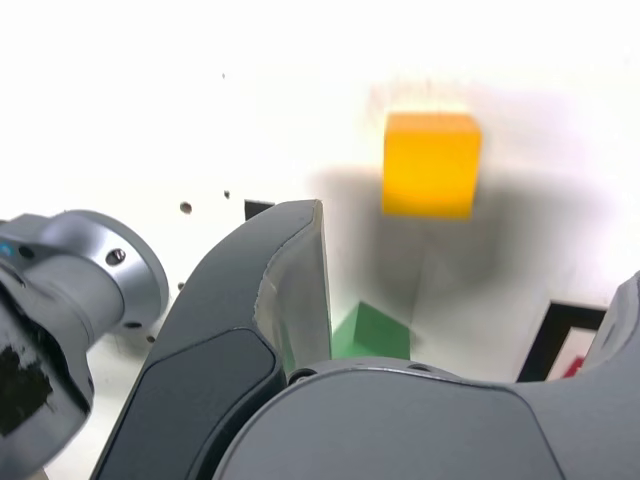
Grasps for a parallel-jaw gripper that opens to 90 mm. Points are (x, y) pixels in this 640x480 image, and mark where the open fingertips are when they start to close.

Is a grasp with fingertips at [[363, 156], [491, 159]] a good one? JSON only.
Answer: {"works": true}

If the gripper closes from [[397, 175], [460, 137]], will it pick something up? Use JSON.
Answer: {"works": false, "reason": "too_narrow"}

